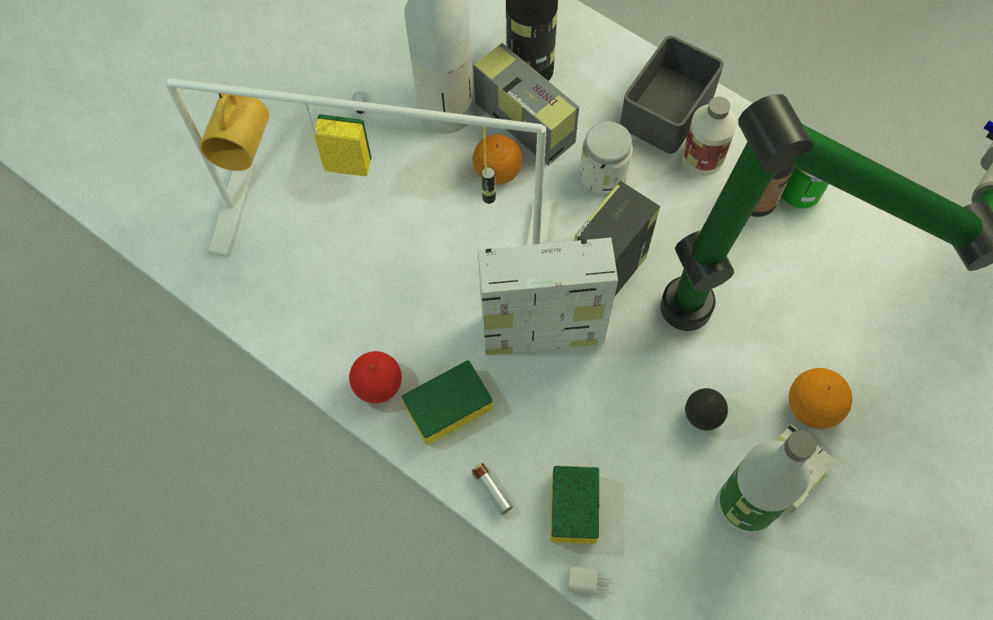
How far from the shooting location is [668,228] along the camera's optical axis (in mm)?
1530

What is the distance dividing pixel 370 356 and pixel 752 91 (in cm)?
165.7

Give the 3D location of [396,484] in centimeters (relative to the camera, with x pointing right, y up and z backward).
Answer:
(-22.1, -38.5, -226.5)

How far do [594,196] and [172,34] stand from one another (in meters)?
0.74

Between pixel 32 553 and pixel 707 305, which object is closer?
pixel 707 305

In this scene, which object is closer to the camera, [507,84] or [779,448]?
[779,448]

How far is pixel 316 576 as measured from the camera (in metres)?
2.19

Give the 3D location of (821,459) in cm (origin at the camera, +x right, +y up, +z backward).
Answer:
(42.9, -19.7, -135.8)

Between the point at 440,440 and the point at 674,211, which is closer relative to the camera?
the point at 440,440

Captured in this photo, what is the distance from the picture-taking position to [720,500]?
1322 mm

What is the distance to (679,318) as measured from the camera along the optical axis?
1435mm

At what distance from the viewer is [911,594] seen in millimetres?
1313

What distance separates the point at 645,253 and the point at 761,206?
18.9 centimetres

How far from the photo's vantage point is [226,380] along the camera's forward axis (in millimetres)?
2368

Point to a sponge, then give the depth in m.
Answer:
(343, 145), 1.330 m

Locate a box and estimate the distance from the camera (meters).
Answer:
(525, 101), 1.509 meters

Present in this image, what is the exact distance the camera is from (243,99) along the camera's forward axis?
1324 millimetres

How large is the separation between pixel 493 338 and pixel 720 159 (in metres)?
0.45

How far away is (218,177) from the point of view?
4.794 feet
